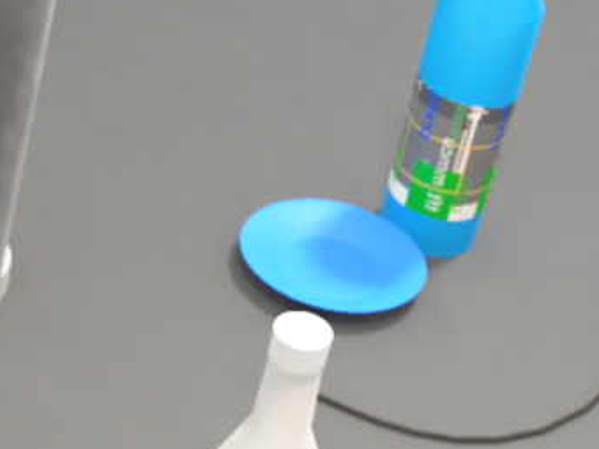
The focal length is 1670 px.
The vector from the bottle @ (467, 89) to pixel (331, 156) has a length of 0.23 meters.
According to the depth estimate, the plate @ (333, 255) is 1.44 meters from the camera.
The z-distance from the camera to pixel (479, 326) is 1.41 meters.
